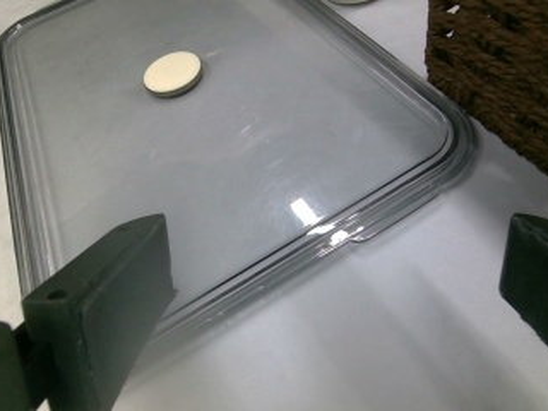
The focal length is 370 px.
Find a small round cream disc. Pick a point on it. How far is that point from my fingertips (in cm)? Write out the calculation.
Where the fingertips would meet: pixel (331, 226), depth ≈ 11.2 cm
Small round cream disc: pixel (173, 74), depth ≈ 21.6 cm
Ahead = object depth - fingertip depth = 21.6 - 11.2 = 10.4 cm
Right of the fingertips ≈ -8.4 cm
Down from the fingertips ≈ -8.2 cm
Distance = √(ahead² + right² + down²) = √(10.4² + (-8.4)² + (-8.2)²) = 15.7 cm
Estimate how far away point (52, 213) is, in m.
0.18
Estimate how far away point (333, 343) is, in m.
0.13
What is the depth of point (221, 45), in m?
0.23
